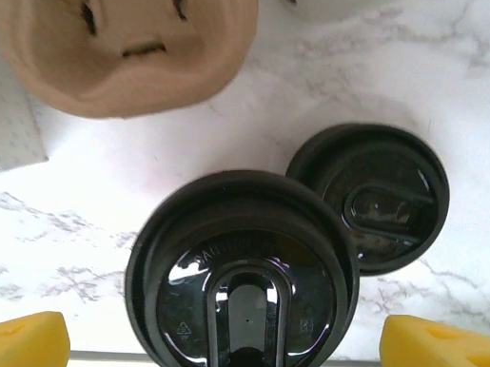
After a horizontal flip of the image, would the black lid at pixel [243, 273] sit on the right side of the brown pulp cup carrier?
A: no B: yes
A
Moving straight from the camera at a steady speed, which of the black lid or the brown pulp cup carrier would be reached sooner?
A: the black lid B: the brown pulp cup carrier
A
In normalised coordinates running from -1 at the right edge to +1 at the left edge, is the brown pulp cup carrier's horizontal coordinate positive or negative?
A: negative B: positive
B
